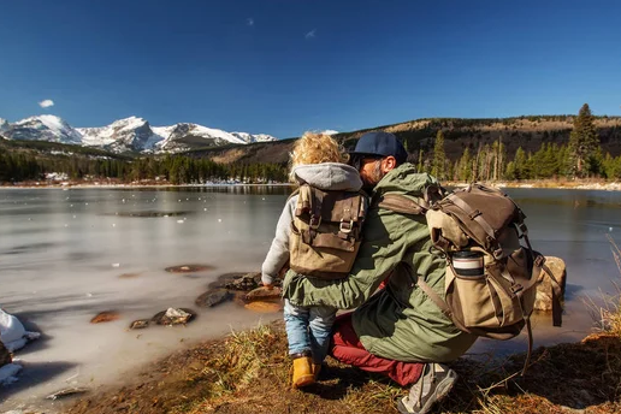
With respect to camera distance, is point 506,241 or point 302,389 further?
point 302,389

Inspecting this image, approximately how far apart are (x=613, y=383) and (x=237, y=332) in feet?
12.5

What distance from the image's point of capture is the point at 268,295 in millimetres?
6158

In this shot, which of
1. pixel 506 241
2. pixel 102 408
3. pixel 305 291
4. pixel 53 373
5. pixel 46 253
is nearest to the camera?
pixel 506 241

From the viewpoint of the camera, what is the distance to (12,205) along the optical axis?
27.2 m

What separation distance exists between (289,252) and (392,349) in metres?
0.98

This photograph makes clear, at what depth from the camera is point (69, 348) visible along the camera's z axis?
164 inches

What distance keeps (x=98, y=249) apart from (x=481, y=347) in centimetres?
1022

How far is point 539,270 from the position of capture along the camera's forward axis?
1.90 meters

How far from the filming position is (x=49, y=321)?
4895 mm

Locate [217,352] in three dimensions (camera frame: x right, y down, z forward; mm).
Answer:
(-1095, 1696, 3954)

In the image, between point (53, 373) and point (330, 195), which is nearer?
point (330, 195)

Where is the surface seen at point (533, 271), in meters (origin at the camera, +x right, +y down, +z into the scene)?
(1.20, 0.35, 1.89)

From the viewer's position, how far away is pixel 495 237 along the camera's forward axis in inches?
69.3

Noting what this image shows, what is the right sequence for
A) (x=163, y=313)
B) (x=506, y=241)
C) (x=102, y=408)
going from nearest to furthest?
(x=506, y=241) → (x=102, y=408) → (x=163, y=313)

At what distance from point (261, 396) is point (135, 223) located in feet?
51.6

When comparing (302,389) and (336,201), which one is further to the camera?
(302,389)

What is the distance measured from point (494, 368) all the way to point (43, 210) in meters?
27.9

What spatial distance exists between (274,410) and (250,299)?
3738mm

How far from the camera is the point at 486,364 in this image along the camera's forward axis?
3109 millimetres

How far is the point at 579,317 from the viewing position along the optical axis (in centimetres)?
542

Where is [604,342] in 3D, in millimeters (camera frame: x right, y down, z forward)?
(2924, 1352, 3530)

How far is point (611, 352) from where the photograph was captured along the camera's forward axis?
332 cm
